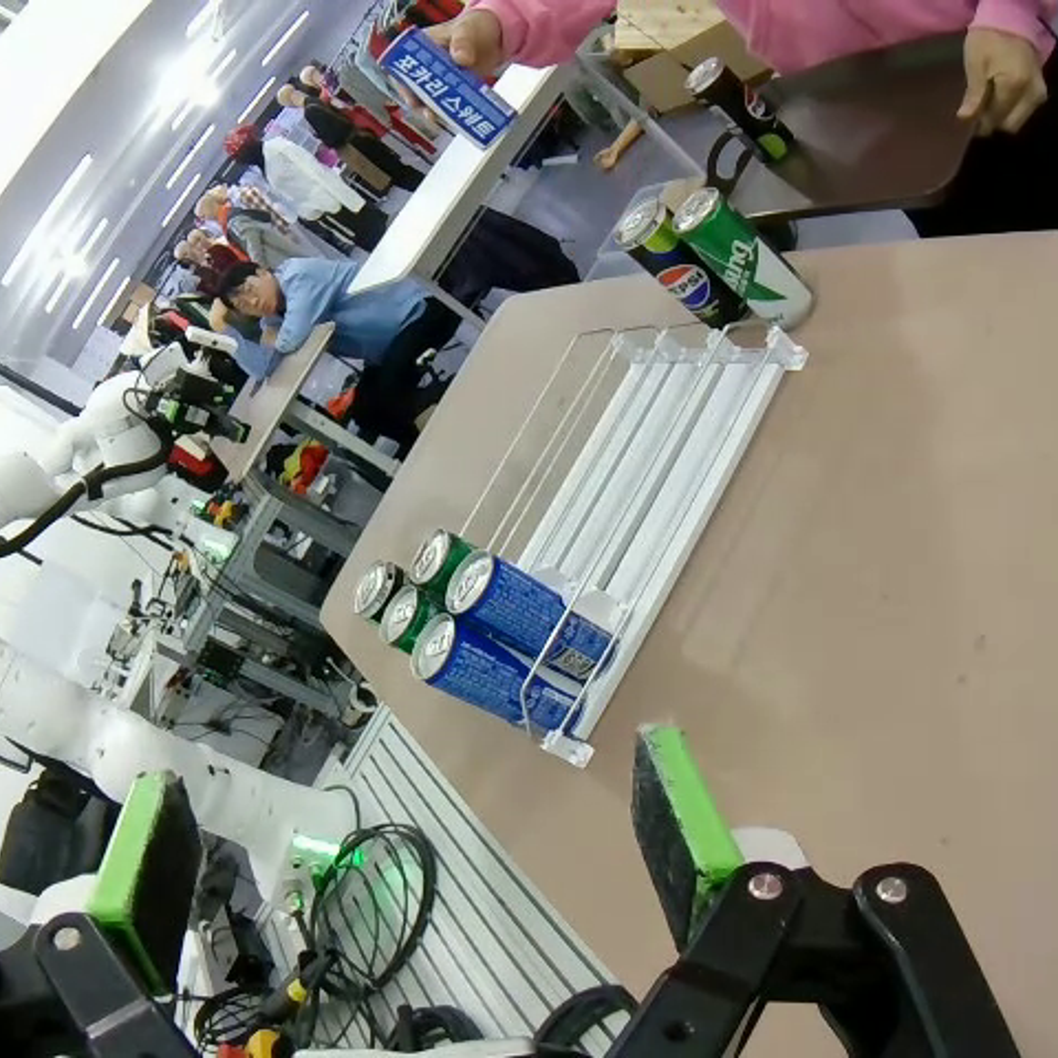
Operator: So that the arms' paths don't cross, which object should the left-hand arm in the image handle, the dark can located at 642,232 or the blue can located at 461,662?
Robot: the blue can
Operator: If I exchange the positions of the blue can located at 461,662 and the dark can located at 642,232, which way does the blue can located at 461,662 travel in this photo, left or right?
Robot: right
